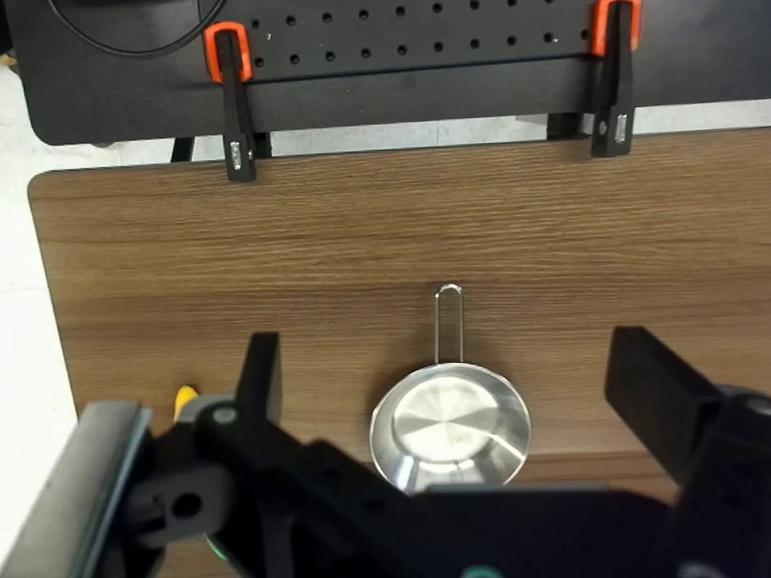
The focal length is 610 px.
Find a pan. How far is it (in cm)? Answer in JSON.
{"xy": [449, 417], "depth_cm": 53.4}
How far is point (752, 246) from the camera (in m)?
0.47
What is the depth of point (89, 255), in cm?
48.9
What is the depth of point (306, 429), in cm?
54.5
